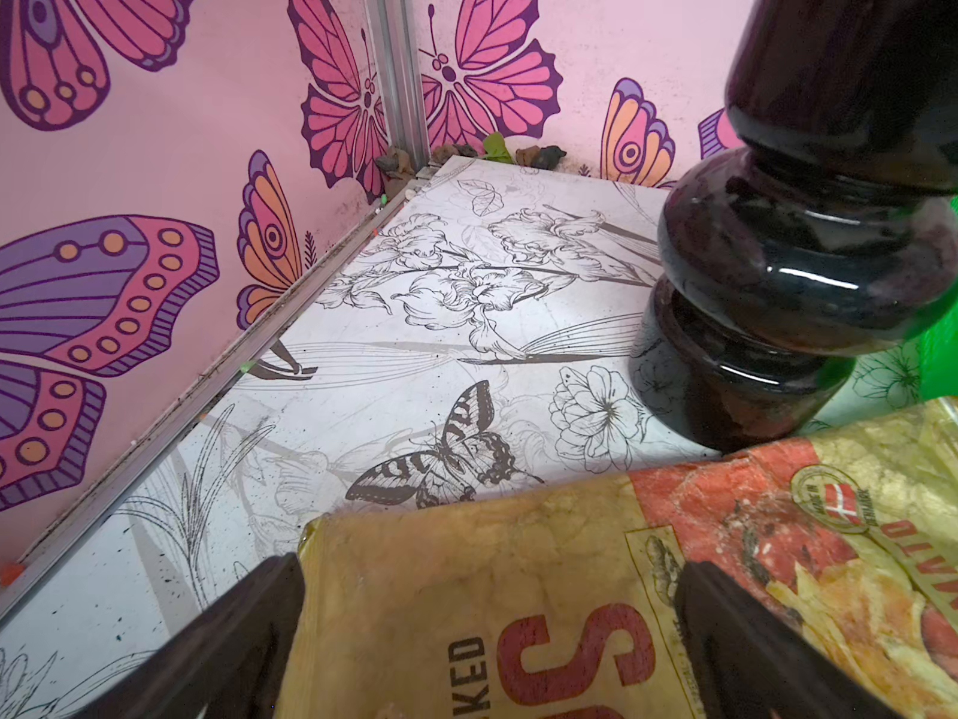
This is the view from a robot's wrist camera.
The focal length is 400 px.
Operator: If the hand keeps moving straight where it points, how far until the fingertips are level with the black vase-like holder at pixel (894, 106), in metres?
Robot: Along where the gripper points, the separation between its tips and the black vase-like holder at pixel (894, 106) is 0.048 m.
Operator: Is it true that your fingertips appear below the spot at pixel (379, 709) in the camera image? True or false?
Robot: False.
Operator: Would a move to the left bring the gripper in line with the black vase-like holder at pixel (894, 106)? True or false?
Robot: False.
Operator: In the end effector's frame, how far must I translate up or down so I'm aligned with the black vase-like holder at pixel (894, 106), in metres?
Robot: For the arm to point straight at the black vase-like holder at pixel (894, 106), its up/down shift in the gripper's frame is 0.094 m up.
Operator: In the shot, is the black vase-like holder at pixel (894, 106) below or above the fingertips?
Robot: The black vase-like holder at pixel (894, 106) appears above the fingertips in the shot.
